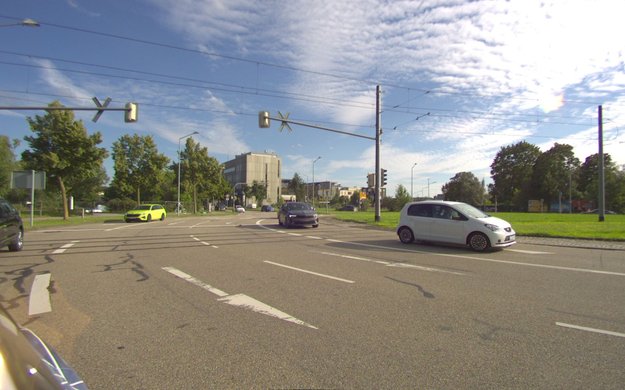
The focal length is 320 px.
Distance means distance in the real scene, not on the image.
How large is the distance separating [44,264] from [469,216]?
11.8m

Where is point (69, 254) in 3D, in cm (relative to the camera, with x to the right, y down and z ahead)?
(-705, 175, 960)

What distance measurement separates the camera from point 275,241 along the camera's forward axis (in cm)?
1212

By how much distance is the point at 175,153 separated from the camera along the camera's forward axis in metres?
45.4

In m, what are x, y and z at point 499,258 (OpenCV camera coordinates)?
(4.81, 1.58, 8.13)

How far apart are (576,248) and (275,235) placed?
10.9 metres

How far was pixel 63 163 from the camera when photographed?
24.5 m

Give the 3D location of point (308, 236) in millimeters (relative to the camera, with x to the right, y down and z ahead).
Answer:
(23, 1823, 14179)

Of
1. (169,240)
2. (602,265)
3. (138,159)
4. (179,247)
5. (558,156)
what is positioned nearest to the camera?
(602,265)

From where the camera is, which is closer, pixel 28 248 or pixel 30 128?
pixel 28 248

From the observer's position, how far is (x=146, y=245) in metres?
11.3

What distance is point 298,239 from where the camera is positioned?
12926 mm

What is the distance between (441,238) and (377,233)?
16.2 feet

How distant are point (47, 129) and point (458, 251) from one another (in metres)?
31.0

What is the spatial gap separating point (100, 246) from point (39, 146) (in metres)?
19.4

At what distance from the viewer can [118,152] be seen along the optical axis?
34615mm

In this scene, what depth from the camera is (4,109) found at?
13.9 metres

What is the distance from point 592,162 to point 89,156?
101 m

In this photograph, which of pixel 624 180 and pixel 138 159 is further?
pixel 624 180

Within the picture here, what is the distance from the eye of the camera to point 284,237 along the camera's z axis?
13838mm

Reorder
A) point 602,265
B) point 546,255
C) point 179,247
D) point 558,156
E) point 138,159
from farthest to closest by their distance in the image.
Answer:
point 558,156 → point 138,159 → point 179,247 → point 546,255 → point 602,265

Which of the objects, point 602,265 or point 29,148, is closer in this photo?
point 602,265

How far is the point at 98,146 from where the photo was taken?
26.0 metres
